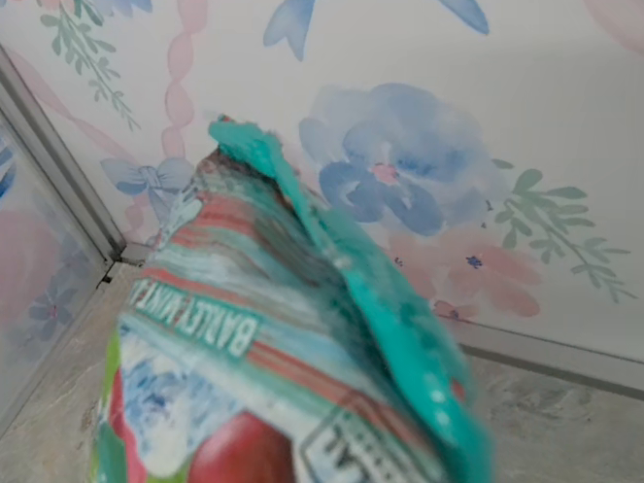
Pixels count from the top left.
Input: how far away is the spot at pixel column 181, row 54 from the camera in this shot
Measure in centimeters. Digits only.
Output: 52.1
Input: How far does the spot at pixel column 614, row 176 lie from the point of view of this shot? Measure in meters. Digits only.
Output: 0.433
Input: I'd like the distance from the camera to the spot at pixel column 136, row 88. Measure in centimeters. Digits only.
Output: 57.5
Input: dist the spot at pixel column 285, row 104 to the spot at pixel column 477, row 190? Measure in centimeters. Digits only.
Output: 15.6
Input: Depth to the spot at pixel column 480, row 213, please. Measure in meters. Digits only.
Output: 0.503
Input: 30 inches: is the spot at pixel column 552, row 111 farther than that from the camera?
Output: No.
